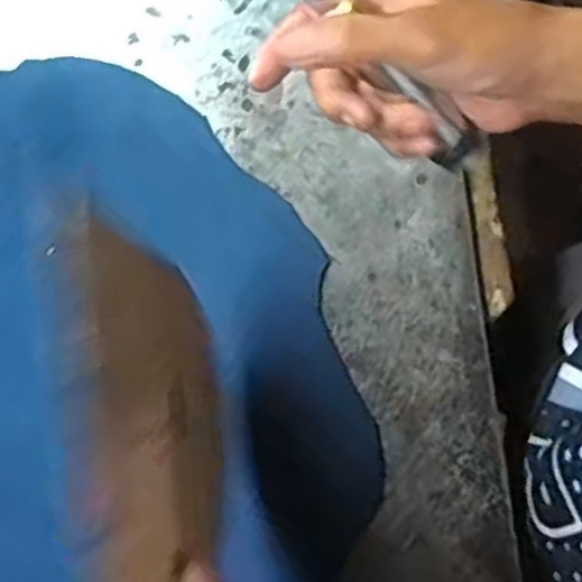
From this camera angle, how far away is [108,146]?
579mm

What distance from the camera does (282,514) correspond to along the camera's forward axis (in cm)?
52.7

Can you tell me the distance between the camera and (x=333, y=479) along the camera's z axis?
0.532 metres

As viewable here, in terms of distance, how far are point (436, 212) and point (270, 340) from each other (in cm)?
14.3

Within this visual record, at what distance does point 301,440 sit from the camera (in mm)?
536

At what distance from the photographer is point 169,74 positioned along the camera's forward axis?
589 mm

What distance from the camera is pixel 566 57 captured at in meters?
0.354

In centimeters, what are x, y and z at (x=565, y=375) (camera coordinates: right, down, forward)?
(15.8, 4.6, 49.1)

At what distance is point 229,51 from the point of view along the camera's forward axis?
0.590 metres

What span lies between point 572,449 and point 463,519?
0.406ft

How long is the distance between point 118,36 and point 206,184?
0.140 m

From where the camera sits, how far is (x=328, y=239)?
1.831ft

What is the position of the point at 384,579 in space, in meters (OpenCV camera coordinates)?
(0.054, 0.171, 0.521)

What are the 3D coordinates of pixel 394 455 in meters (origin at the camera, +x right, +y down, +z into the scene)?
(0.063, 0.101, 0.534)

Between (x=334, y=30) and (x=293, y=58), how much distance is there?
0.073 feet

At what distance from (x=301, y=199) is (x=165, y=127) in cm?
11.6

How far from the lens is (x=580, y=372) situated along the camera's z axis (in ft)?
1.592
